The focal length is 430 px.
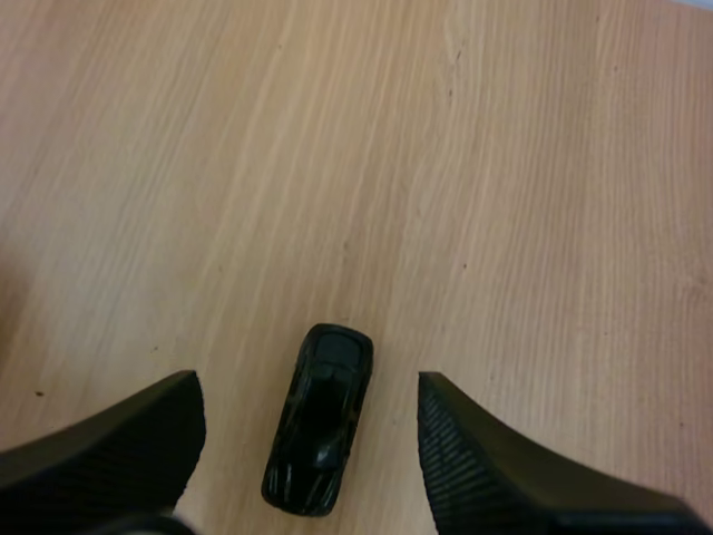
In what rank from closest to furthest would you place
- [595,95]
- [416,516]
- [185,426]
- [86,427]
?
1. [86,427]
2. [185,426]
3. [416,516]
4. [595,95]

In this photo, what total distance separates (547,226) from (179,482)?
177mm

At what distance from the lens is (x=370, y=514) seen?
0.536ft

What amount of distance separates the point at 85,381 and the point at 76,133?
0.107 meters

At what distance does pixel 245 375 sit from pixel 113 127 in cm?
12.4

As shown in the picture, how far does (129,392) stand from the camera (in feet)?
0.541

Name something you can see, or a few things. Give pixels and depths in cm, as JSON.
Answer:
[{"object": "small black toy car", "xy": [322, 414], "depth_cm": 15.0}]

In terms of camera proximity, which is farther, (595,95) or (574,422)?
(595,95)

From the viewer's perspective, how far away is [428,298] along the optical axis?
185 mm

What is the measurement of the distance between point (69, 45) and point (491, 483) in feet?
0.802

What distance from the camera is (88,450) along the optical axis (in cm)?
7.3

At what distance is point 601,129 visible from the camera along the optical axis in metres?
0.214

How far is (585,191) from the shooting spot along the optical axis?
8.08 inches

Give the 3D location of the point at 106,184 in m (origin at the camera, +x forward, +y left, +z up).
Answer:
(0.183, 0.108, 0.038)

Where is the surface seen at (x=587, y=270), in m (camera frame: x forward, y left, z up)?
(0.196, -0.104, 0.001)

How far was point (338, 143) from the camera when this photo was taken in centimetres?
19.8

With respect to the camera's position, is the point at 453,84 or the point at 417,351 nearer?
the point at 417,351

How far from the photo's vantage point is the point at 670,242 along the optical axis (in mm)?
204
